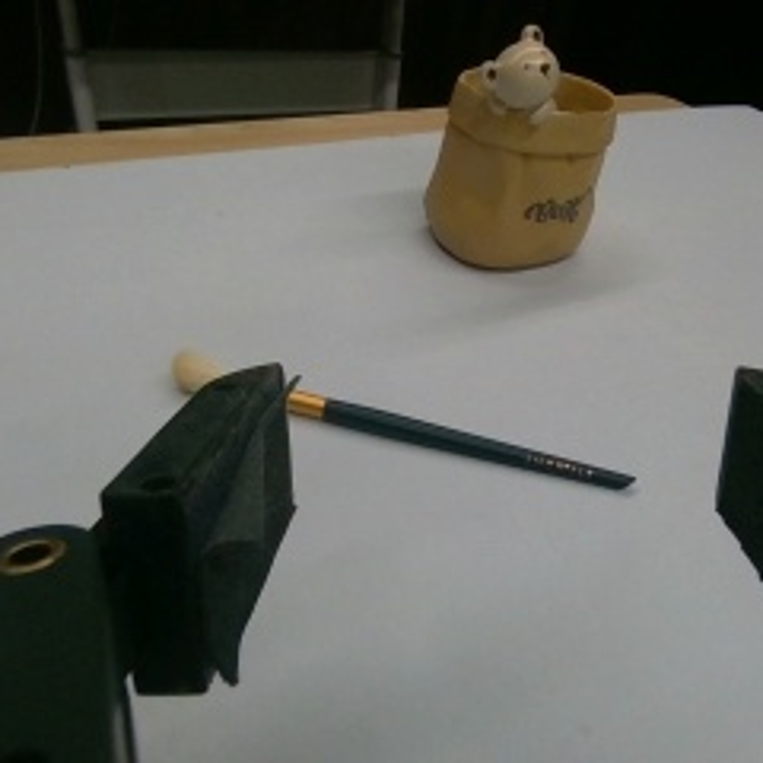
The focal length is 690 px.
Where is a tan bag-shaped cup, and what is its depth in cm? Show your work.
Position in the image: (516, 170)
Edge pixels: (444, 149), (592, 188)
Span in the image = sqrt((592 - 444)^2 + (188 - 149)^2) = 153 px
Physical span ≈ 7.2 cm
Distance from the camera = focal length * physical span / span in the image = 690 * 7.2 / 153 = 32.5 cm
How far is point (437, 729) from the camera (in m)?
0.166
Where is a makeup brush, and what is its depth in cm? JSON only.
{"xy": [510, 456], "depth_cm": 23.9}
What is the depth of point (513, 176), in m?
0.310
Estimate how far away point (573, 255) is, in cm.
36.9
